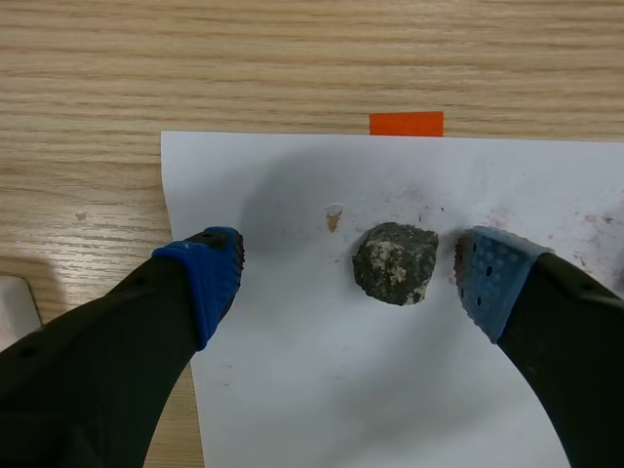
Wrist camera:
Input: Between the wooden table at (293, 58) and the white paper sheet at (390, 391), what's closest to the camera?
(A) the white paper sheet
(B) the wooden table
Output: (B)
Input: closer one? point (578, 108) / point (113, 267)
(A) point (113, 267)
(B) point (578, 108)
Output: (B)
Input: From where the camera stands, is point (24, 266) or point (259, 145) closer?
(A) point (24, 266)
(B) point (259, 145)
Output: (B)
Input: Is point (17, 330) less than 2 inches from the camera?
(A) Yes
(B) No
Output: (B)
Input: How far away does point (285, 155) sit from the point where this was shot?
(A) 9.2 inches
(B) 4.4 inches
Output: (B)
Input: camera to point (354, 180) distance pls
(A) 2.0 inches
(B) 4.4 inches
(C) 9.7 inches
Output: (B)
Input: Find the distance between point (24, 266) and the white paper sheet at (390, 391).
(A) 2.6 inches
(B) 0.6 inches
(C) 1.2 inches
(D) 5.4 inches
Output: (D)
